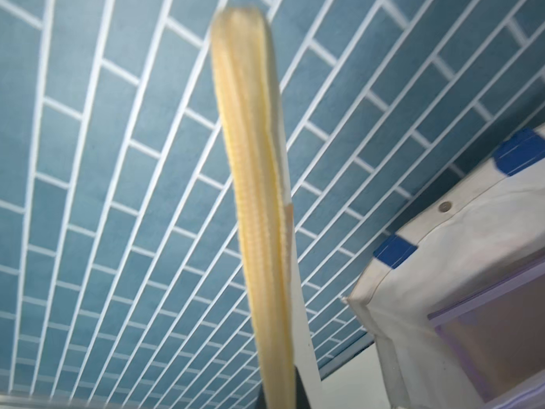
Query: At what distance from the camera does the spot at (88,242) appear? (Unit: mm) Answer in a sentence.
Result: The spot at (88,242) sits 375 millimetres from the camera.
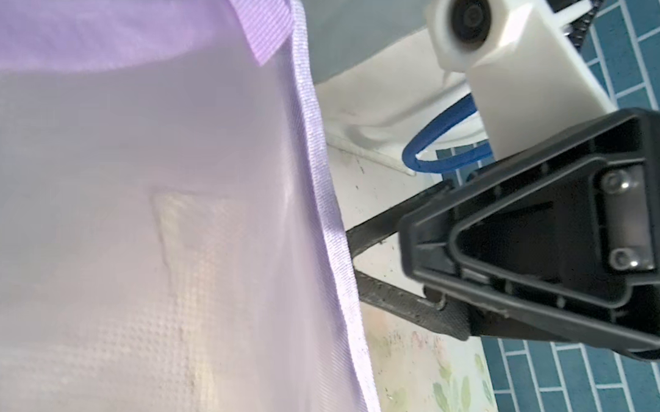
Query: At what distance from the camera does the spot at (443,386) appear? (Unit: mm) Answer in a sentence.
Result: The spot at (443,386) sits 544 millimetres from the camera.
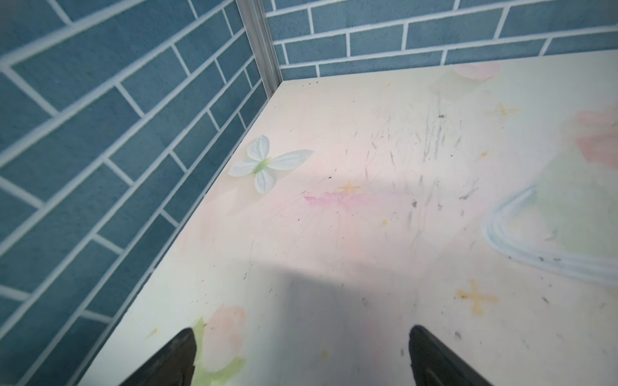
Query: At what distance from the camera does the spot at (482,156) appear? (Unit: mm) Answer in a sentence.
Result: The spot at (482,156) sits 219 millimetres from the camera.
